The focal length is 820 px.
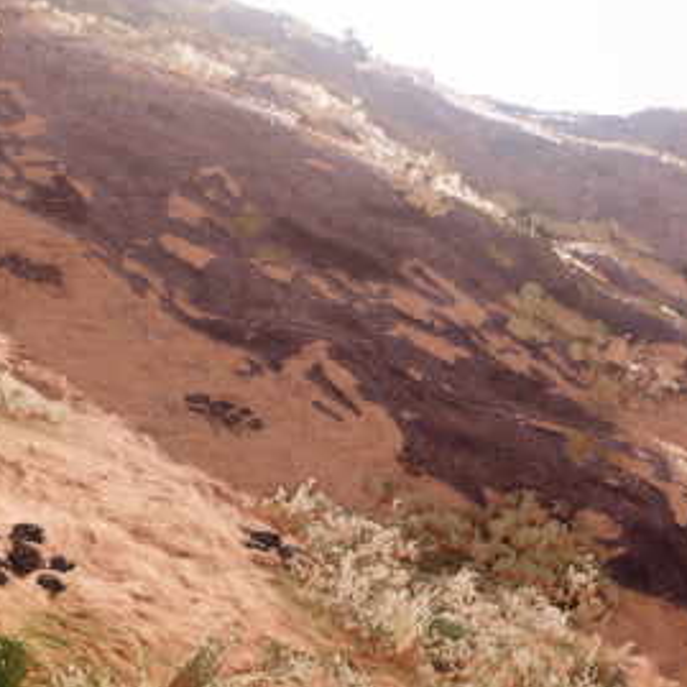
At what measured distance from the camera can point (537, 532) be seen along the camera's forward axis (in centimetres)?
678

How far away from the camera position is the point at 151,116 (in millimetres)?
13432

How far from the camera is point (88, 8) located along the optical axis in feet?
62.9

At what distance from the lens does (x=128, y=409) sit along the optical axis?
259 inches

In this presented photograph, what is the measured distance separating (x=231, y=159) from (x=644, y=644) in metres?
9.38

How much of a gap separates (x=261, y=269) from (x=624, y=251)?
444 inches

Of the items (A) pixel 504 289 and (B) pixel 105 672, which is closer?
(B) pixel 105 672

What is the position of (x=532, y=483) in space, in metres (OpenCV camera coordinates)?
(1.84, 1.36, 7.71)

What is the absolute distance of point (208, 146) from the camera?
42.8ft

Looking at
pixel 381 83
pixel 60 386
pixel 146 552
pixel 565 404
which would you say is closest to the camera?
pixel 146 552

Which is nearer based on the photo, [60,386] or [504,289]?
[60,386]

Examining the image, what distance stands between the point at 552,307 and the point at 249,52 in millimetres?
12474

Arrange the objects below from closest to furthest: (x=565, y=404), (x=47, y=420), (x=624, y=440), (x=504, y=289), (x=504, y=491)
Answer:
(x=47, y=420)
(x=504, y=491)
(x=624, y=440)
(x=565, y=404)
(x=504, y=289)

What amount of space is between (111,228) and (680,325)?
8.21 metres

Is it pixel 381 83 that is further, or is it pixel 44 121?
pixel 381 83

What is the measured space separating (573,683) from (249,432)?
11.7 ft

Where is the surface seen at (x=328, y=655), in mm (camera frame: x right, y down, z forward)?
(-73, 1454, 3732)

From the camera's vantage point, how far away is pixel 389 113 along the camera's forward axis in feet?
76.9

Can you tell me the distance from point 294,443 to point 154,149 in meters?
6.63

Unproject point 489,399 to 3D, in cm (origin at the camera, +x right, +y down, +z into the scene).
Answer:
(163, 62, 898)

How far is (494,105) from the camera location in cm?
3340

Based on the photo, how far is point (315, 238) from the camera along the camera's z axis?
11.7 metres

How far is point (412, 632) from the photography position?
4.19 metres
